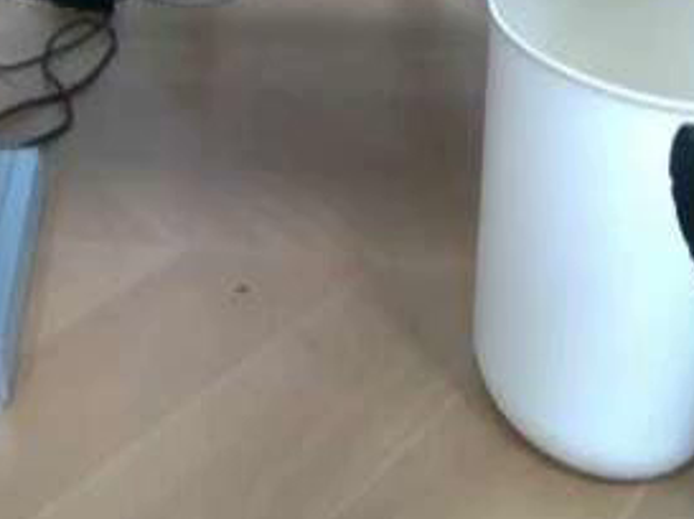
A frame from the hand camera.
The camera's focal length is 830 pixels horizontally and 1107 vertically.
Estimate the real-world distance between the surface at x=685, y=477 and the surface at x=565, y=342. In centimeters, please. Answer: 14.8 cm
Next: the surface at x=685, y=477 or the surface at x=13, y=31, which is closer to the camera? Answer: the surface at x=685, y=477
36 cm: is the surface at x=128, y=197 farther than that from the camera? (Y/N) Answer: Y
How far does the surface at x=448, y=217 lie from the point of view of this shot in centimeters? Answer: 87.3 cm
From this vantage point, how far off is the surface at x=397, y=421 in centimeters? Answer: 67.4 cm
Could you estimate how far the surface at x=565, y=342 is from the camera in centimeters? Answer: 58.8 cm
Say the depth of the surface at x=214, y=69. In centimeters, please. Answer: 107.6 cm
